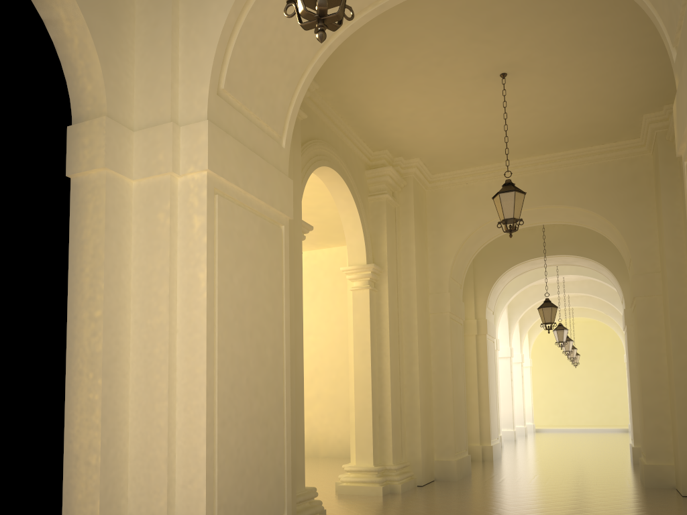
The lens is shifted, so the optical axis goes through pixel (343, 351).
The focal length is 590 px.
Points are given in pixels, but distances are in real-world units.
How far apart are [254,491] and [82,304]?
2.16m

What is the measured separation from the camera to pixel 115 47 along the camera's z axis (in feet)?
16.3

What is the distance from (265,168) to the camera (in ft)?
18.7

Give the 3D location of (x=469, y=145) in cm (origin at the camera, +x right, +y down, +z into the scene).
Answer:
(244, -399, 1141)

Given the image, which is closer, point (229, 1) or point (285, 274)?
point (229, 1)

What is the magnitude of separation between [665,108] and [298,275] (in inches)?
280

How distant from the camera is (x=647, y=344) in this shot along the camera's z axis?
11.1m

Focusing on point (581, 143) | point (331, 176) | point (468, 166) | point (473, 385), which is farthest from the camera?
point (473, 385)

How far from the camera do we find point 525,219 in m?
12.9

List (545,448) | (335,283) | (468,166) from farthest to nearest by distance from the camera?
(545,448) → (335,283) → (468,166)

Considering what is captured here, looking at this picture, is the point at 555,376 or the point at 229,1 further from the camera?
the point at 555,376

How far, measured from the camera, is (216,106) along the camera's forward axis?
504 cm

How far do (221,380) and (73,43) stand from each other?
9.88 feet

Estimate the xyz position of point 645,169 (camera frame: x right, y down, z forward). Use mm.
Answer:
(5818, -3490, 11309)

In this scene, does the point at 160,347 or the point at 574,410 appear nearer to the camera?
the point at 160,347

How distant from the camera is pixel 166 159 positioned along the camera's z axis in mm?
4892

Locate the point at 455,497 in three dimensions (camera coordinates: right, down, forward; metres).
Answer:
(1.93, 2.53, 10.16)

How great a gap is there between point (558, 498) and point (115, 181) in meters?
8.33

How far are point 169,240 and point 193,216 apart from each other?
286mm

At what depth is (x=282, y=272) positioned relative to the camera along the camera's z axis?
19.6 feet

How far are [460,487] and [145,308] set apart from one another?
26.4 ft

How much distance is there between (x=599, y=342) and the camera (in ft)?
118

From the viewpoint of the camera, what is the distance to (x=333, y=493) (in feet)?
35.5
